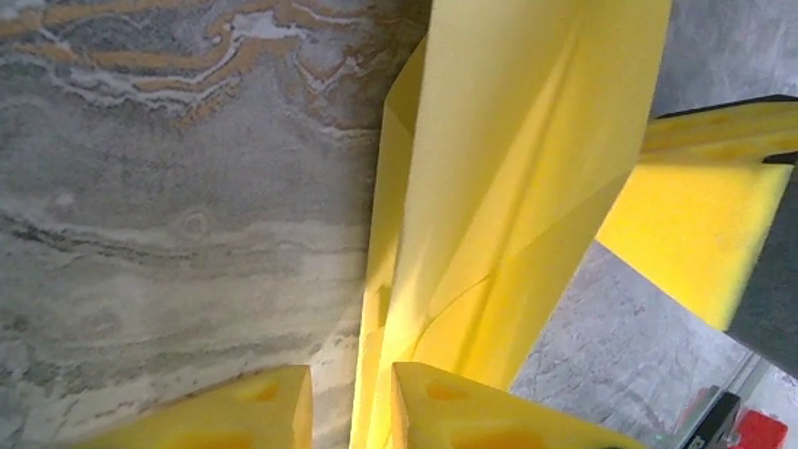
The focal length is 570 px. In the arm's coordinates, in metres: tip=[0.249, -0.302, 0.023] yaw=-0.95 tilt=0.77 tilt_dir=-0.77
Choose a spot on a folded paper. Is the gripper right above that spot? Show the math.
Folded paper: at (537, 121)
Spot straight below the gripper: (311, 368)
Gap right in the image ≈ 0.056 m
Gap up in the image ≈ 0.036 m
Image right, in the arm's axes = (cos(yaw), sin(yaw)) = (cos(-0.95), sin(-0.95)) = (0.582, -0.813)
Image up, in the arm's axes = (-sin(yaw), cos(yaw)) = (0.813, 0.582)
Move = gap right * image right + gap up * image up = 0.056 * (0.582, -0.813) + 0.036 * (0.813, 0.582) = (0.062, -0.025) m
Goal = tip + move = (0.249, -0.302) + (0.062, -0.025) = (0.311, -0.327) m
Distance to move = sqrt(0.062^2 + (-0.025)^2) = 0.067 m
Lined up (within 0.02 m)? 0.067 >= 0.02, so no
